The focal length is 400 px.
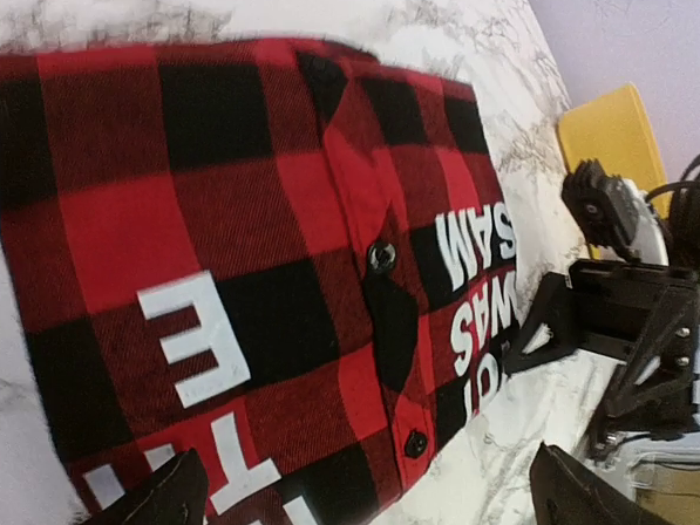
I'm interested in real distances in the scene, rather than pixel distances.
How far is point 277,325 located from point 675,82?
72.8cm

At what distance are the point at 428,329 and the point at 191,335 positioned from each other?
102mm

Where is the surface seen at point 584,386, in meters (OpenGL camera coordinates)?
(0.283, -0.149, -0.404)

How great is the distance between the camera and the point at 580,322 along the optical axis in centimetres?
25.9

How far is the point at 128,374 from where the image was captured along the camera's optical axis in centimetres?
9.9

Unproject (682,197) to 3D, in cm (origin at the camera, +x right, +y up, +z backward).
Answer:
(25.2, 5.2, -22.4)

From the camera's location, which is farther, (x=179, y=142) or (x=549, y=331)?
(x=549, y=331)

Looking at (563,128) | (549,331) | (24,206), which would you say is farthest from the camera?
(563,128)

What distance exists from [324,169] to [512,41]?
43.2cm

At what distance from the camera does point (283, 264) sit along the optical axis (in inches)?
5.19

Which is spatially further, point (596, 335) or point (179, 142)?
point (596, 335)

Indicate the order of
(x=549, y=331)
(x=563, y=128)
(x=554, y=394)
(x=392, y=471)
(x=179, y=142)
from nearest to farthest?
(x=179, y=142) → (x=392, y=471) → (x=549, y=331) → (x=554, y=394) → (x=563, y=128)

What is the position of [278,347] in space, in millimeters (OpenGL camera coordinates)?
(-24, -28, -126)

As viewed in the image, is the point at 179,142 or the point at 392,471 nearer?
the point at 179,142

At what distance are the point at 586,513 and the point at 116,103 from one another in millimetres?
165

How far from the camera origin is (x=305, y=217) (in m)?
0.139

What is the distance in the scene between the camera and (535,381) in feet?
1.028

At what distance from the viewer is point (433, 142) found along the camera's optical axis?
0.198 m

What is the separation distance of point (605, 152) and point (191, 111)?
18.50 inches

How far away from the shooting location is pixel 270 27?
0.187m

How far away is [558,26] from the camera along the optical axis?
574mm

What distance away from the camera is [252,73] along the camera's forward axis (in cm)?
13.5

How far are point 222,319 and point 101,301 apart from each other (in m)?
0.038
